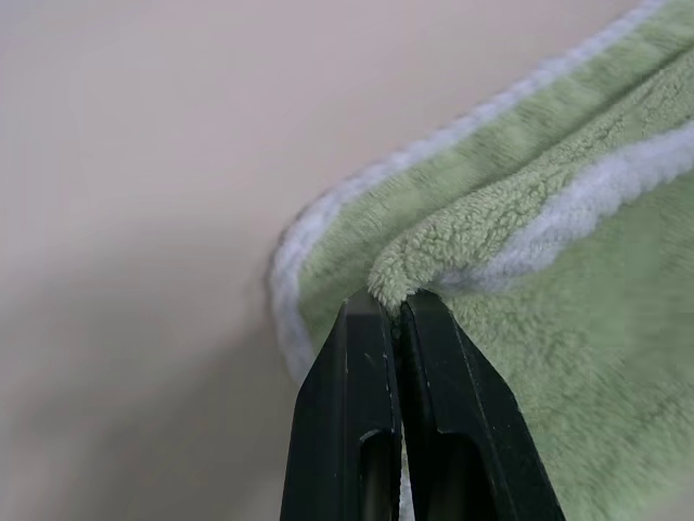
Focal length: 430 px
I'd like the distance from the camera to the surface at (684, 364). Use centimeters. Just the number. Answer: 10.9
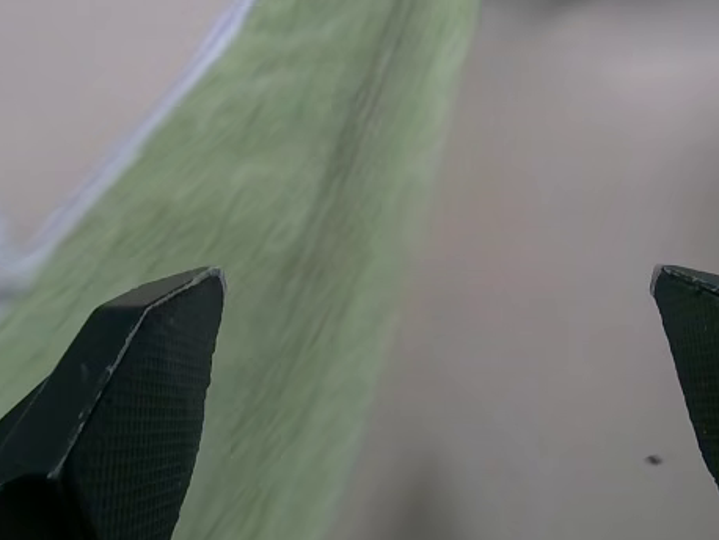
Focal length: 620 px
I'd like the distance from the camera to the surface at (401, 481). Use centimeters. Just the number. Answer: 13.4
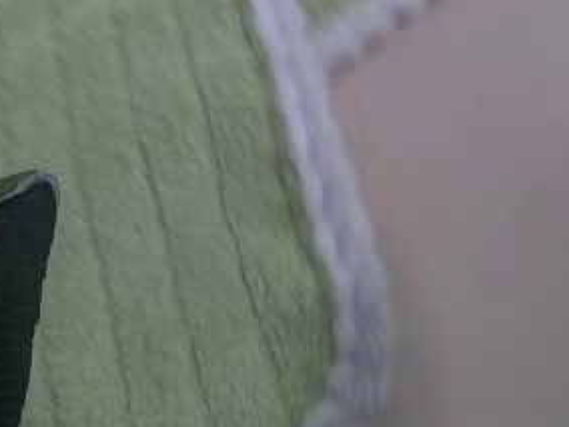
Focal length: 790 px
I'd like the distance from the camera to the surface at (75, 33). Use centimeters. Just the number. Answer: 15.9
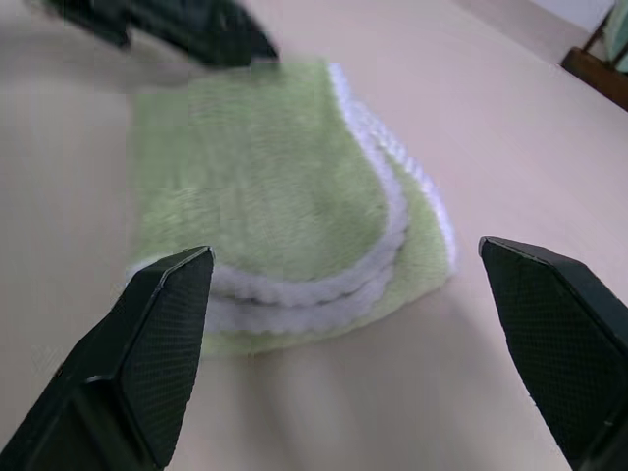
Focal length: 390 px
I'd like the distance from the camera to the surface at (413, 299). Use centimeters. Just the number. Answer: 16.4
